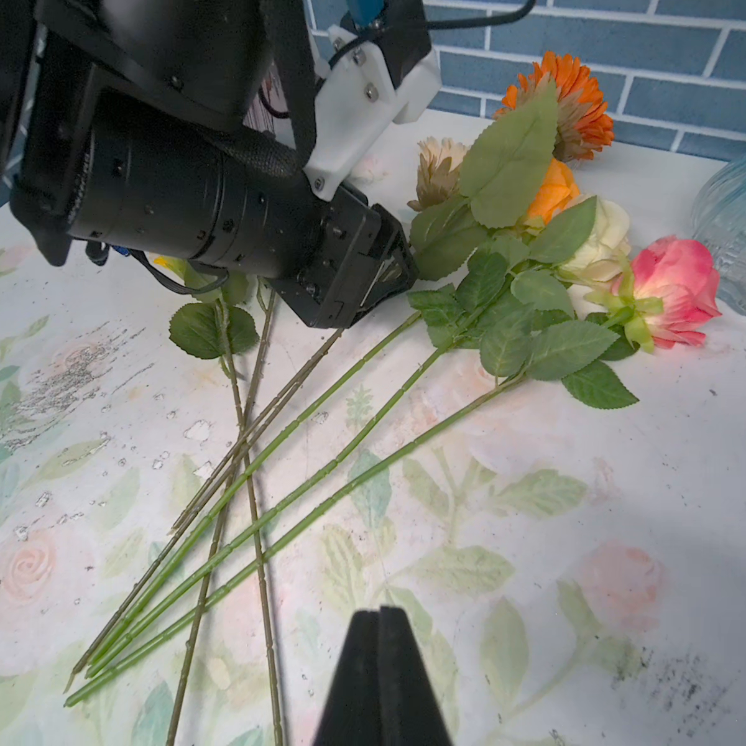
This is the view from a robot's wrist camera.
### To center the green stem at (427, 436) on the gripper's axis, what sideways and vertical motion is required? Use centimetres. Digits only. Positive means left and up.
-4.0, -7.8

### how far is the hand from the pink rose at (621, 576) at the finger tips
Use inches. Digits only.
8.5

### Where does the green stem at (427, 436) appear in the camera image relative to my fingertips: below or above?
above

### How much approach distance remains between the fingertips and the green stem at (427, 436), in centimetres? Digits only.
19.5

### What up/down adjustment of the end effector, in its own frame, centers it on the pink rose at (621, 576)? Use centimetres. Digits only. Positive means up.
-11.4

